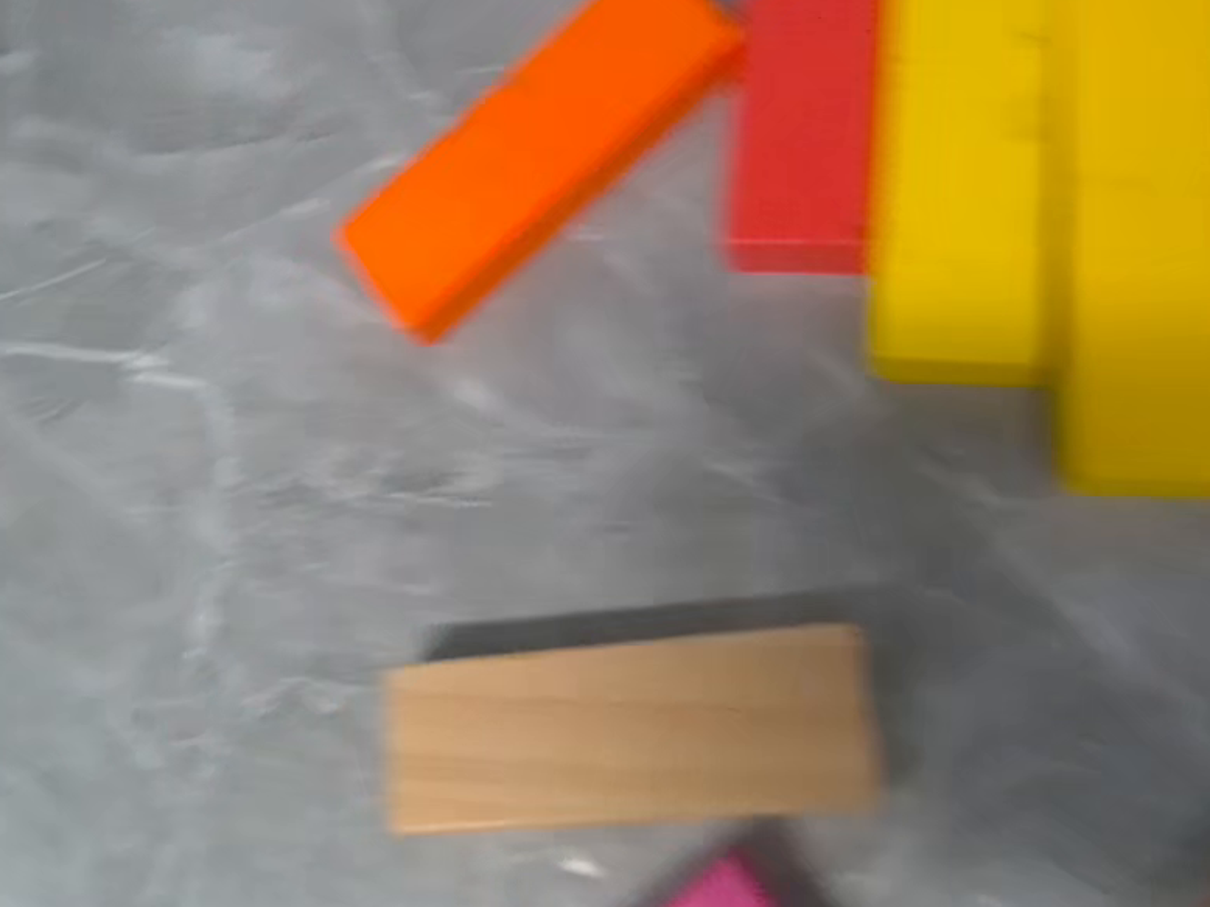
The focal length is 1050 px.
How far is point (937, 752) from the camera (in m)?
0.187
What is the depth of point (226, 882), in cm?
21.8
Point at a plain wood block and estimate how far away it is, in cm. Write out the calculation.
Location: (630, 724)
Edge pixels: (388, 743), (869, 716)
Apparent size = sqrt((869 - 388)**2 + (743 - 716)**2) = 482 px
Real size ~ 8.8 cm
Depth = focal length * real size / apparent size = 1050 * 8.8 / 482 = 19.2 cm
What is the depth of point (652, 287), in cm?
22.0
